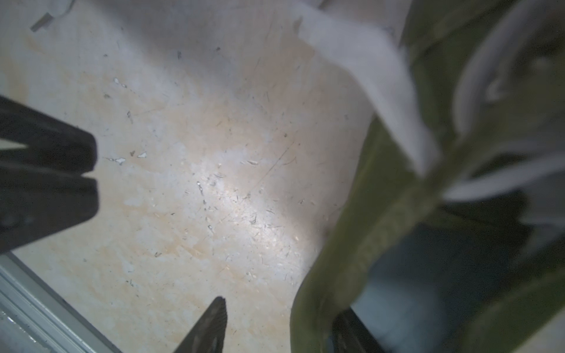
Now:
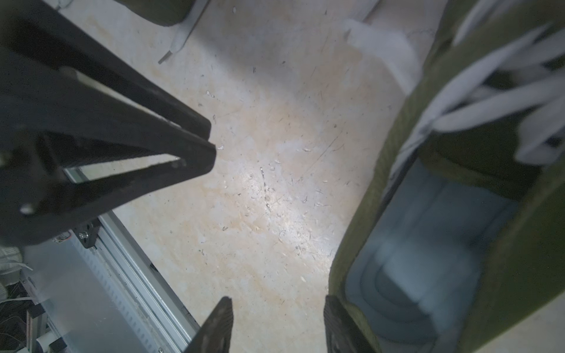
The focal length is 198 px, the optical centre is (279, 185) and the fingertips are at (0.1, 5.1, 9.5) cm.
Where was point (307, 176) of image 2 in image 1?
[255, 192]
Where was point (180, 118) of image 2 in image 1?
[24, 133]
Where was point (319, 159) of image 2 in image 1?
[268, 174]
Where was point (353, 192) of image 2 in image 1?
[308, 212]
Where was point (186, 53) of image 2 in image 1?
[76, 19]
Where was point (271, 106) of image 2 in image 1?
[206, 106]
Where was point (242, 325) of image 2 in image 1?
out of view
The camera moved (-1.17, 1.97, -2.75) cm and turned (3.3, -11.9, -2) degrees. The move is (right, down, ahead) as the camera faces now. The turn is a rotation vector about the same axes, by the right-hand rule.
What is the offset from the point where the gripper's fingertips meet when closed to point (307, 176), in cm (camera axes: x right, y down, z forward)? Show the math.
Match in image 1: (255, 192)
Lens distortion: small
Without the rotation = (255, 192) rotated by (-3.3, 11.9, 2) degrees = (296, 203)
Shift in y = 203 - 176 = 27 px
Pixels from centre = 203 - 185 = 18 px
Depth = (focal length × move down - pixels from centre × move ahead) / shift = (198 × 1.97 - 18 × (-2.75)) / 27 = (390.06 - (-49.5)) / 27 = 439.56 / 27 = 16.3 cm
Right of the camera = (x - centre x) × depth / focal length = (307 - 279) × 16.3 / 198 = 2.3 cm
Down from the camera = (y - centre y) × depth / focal length = (176 - 185) × 16.3 / 198 = -0.7 cm
From the fingertips = (right, down, depth) - fingertips = (2.3, -0.7, 16.3) - (0.1, 5.1, 9.5) = (2.2, -5.8, 6.8) cm
Between the fingers? no
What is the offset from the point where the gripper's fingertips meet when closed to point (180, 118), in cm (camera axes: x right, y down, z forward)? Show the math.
Match in image 1: (24, 133)
Lens distortion: small
Without the rotation = (24, 133) rotated by (-3.3, 11.9, 2) degrees = (115, 147)
Shift in x = 115 - 180 = -65 px
Pixels from centre = 115 - 279 = -164 px
Depth = (focal length × move right - pixels from centre × move ahead) / shift = (198 × (-1.17) - (-164) × (-2.75)) / (-65) = (-231.66 - 451) / (-65) = -682.66 / (-65) = 10.5 cm
Right of the camera ≈ -5.3 cm
Down from the camera ≈ -3.3 cm
From the fingertips = (right, down, depth) - fingertips = (-5.3, -3.3, 10.5) - (0.1, 5.1, 9.5) = (-5.4, -8.4, 1.0) cm
Between the fingers? no
